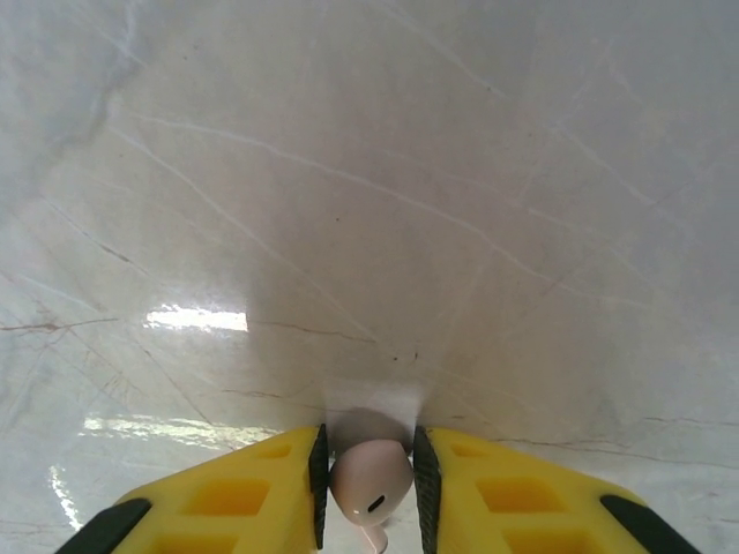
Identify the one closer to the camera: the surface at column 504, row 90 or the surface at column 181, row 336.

The surface at column 504, row 90

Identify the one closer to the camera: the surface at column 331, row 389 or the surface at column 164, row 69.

The surface at column 164, row 69

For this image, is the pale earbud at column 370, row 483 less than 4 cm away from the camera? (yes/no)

No

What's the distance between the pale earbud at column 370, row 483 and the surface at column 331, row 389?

1.9 cm

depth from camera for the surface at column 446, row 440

8.0 cm

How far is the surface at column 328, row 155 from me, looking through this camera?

6.7 cm

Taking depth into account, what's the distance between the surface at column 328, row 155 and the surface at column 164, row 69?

2.6 cm

